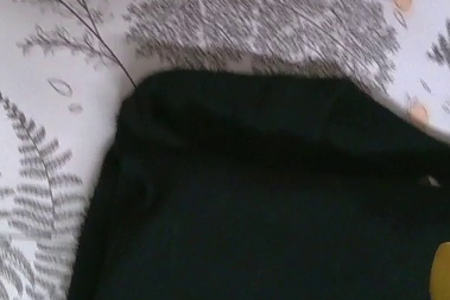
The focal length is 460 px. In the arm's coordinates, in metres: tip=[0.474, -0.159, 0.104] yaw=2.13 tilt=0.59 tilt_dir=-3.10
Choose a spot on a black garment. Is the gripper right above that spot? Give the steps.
Black garment: at (268, 219)
Where the gripper would land: (136, 208)
Error right in the picture ≈ 0.049 m
Error up in the picture ≈ -0.007 m
Picture right, in the arm's axes = (cos(yaw), sin(yaw)) = (cos(2.13), sin(2.13)) = (-0.531, 0.848)
Picture up, in the arm's axes = (-sin(yaw), cos(yaw)) = (-0.848, -0.531)
Move = error right * picture right + error up * picture up = 0.049 * (-0.531, 0.848) + (-0.007) * (-0.848, -0.531) = (-0.020, 0.045) m
Goal = tip + move = (0.474, -0.159) + (-0.020, 0.045) = (0.454, -0.114) m
Distance to move = sqrt((-0.020)^2 + 0.045^2) = 0.049 m
Lined up (within 0.02 m)? 0.049 >= 0.02, so no
